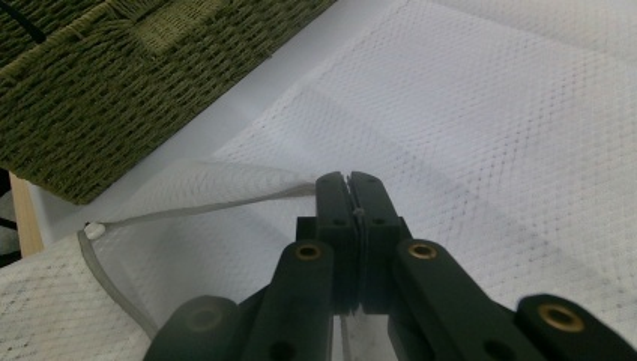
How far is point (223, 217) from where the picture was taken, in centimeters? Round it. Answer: Approx. 26 cm.
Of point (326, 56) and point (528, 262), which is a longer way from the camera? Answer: Point (326, 56).
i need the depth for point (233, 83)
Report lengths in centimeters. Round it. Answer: Approx. 34 cm.
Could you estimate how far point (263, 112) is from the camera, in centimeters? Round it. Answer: Approx. 31 cm.
